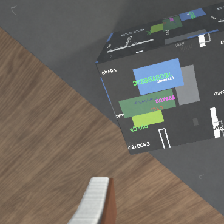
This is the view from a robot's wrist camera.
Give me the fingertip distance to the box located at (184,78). about 0.096 meters
